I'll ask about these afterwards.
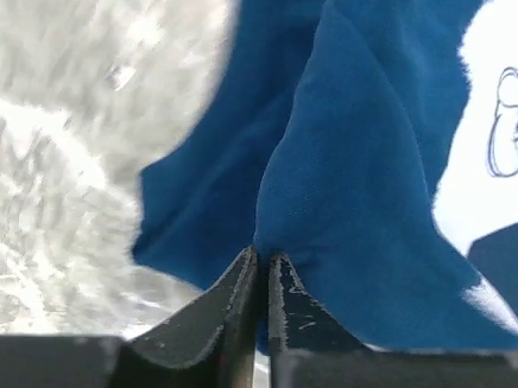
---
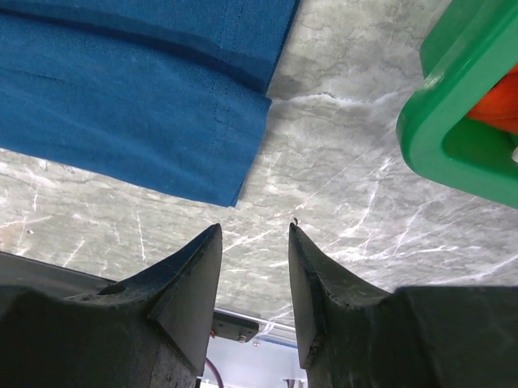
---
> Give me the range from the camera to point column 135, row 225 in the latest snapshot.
Around 0.278 m.
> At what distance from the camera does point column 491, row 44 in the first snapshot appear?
0.253 m.
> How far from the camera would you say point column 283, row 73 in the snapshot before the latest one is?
0.241 m, roughly.
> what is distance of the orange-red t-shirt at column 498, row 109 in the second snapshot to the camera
The camera is 0.101 m from the orange-red t-shirt at column 498, row 109 in the second snapshot.
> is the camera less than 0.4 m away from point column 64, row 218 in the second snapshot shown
Yes
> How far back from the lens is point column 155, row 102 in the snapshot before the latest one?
I'd say 0.240 m.
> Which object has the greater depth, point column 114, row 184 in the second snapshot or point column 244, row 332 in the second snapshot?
It would be point column 244, row 332 in the second snapshot.
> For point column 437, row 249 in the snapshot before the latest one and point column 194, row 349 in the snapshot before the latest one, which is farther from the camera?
That's point column 437, row 249 in the snapshot before the latest one.
